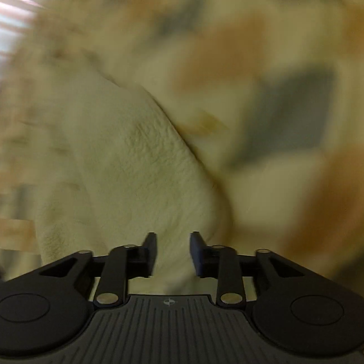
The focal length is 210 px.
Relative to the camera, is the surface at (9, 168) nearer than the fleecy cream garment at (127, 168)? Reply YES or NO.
NO
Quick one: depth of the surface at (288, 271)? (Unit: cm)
Approximately 7.4 cm
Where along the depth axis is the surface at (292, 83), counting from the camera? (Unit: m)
Approximately 0.212 m
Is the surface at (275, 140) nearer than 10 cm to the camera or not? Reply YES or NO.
NO
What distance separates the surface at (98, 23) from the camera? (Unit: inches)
Approximately 14.9 in
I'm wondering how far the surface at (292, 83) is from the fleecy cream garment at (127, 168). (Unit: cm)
Approximately 25.1 cm
